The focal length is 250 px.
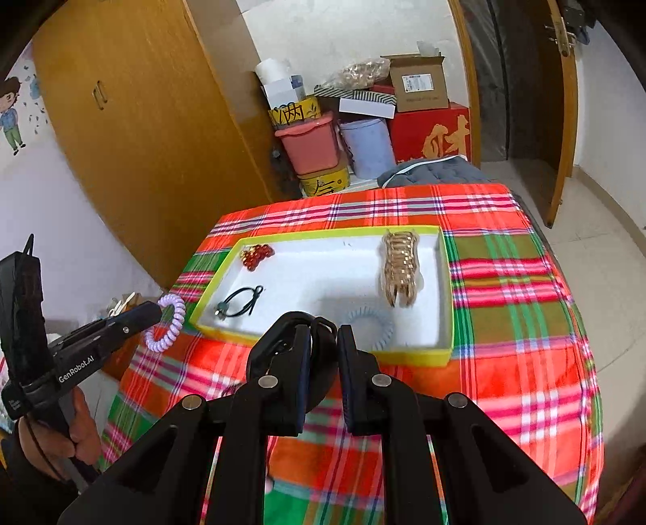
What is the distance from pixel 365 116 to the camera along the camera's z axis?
81.9 centimetres

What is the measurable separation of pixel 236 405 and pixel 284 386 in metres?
0.018

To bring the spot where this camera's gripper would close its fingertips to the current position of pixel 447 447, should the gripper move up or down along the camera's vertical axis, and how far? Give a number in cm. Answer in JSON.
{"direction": "down", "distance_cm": 1.7}

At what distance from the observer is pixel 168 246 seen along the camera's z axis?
92.2 centimetres

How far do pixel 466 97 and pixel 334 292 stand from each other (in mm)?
1256

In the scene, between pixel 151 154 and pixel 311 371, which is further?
pixel 151 154

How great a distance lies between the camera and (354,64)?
0.691 m

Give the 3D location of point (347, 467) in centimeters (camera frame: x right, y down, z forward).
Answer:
(2.0, 15.4, 15.0)

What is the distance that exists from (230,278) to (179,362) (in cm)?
13.9

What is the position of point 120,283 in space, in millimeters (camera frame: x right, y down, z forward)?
(-971, 59, 913)

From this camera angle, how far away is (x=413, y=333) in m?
0.216

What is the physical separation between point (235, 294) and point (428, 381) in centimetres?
25.5

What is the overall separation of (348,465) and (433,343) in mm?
130

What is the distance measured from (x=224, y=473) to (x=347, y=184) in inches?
40.76

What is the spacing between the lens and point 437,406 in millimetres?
69

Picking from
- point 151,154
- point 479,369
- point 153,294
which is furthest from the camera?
point 153,294

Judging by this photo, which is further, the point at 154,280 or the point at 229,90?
the point at 154,280

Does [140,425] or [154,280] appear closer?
[140,425]

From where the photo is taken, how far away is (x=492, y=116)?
1082mm

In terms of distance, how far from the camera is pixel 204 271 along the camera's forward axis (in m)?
0.389

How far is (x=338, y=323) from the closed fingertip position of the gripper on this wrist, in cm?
12.0

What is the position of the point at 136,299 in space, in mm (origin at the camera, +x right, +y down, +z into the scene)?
(-740, 115, 787)

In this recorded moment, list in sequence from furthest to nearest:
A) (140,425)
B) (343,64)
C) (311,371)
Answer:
(343,64), (140,425), (311,371)

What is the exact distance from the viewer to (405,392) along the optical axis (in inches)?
2.86

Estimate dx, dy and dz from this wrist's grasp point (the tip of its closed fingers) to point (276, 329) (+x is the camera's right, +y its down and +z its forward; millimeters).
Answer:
(-28, -2, 13)

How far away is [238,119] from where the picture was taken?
0.600 meters

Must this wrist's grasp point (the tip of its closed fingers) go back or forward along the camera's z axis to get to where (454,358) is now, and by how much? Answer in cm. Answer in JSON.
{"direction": "forward", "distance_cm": 5.7}
